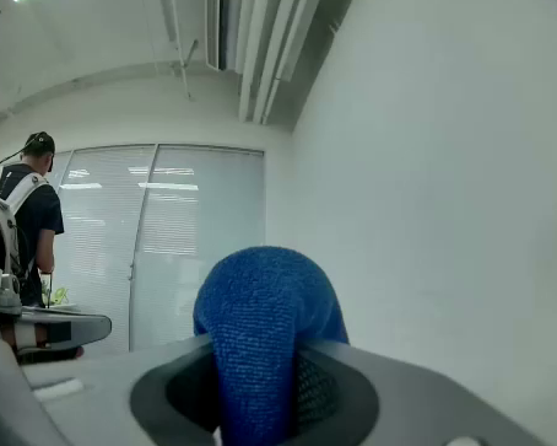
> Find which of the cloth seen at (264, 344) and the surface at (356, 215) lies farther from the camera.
surface at (356, 215)
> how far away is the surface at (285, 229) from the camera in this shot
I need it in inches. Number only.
63.8
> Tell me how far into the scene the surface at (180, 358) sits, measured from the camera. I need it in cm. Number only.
5.7
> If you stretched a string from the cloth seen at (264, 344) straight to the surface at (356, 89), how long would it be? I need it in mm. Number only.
1194
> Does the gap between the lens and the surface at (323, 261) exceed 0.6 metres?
yes
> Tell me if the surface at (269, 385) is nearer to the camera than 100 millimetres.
yes
